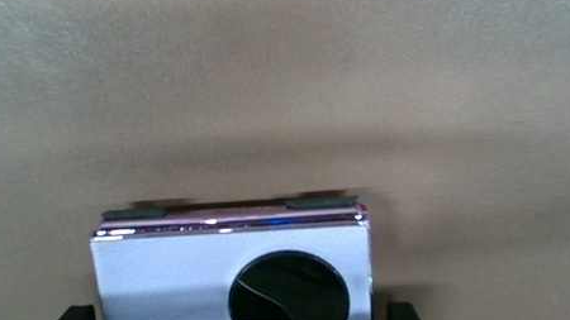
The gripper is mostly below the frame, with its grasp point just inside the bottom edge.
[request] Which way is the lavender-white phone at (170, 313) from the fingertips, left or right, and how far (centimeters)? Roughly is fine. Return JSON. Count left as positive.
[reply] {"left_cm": 2}
